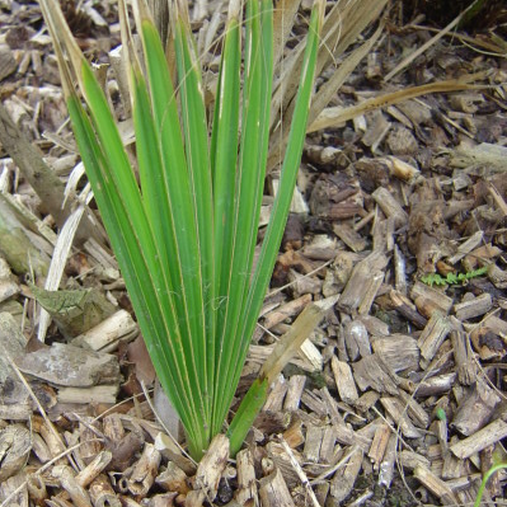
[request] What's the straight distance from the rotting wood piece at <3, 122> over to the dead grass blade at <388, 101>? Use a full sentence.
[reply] Taking depth into account, the rotting wood piece at <3, 122> and the dead grass blade at <388, 101> are 11.3 inches apart.
